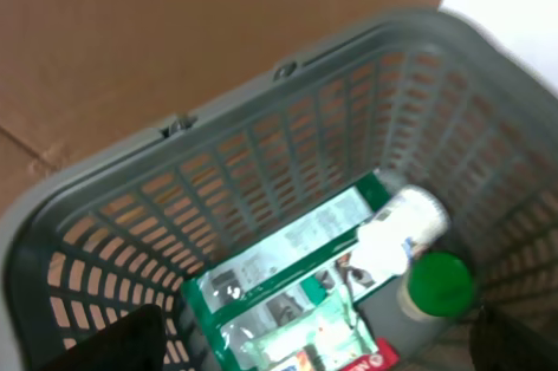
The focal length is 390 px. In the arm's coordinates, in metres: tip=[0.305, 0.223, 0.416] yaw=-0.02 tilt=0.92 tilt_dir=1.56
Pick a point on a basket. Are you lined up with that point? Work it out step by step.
Basket: at (403, 102)
Where the gripper would land if lowered straight down: (319, 366)
Gap right in the image: about 0.092 m
Gap up in the image: about 0.266 m
Image right, in the arm's axes = (cos(yaw), sin(yaw)) = (cos(-0.02), sin(-0.02)) = (1.000, -0.020)
Image up, in the arm's axes = (-sin(yaw), cos(yaw)) = (0.020, 1.000)
Move = gap right * image right + gap up * image up = 0.092 * (1.000, -0.020) + 0.266 * (0.020, 1.000) = (0.097, 0.264) m
Goal = tip + move = (0.305, 0.223) + (0.097, 0.264) = (0.402, 0.487) m
Distance to move = sqrt(0.097^2 + 0.264^2) = 0.281 m
Lined up (within 0.02 m)? 0.281 >= 0.02, so no
